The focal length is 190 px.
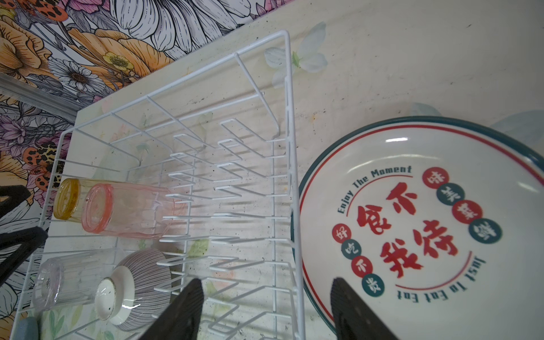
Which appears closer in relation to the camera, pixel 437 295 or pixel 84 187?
pixel 437 295

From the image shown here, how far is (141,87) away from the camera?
494 mm

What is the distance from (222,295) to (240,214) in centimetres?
11.0

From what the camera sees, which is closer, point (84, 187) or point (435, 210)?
point (435, 210)

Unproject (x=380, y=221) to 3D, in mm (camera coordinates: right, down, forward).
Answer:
(110, 37, 184)

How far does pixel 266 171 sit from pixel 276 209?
5.5 cm

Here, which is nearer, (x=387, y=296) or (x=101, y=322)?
(x=387, y=296)

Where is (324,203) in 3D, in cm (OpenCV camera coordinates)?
(6.3, 2.4, 20.6)

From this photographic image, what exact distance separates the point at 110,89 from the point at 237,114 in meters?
0.53

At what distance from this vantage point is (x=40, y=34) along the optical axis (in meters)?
0.42

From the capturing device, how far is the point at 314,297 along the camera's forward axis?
7.14 inches

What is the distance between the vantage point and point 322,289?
18.5cm

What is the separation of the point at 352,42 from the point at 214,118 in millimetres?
244

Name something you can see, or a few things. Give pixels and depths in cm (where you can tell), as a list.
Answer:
- amber tumbler (67,200): 29.2 cm
- clear tumbler (67,280)
- pink tumbler (126,209): 26.3 cm

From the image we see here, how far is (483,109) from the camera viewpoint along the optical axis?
191 mm

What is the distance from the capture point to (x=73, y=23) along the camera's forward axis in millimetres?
401

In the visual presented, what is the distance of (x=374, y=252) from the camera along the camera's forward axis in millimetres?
181

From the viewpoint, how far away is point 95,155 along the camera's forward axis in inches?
20.80
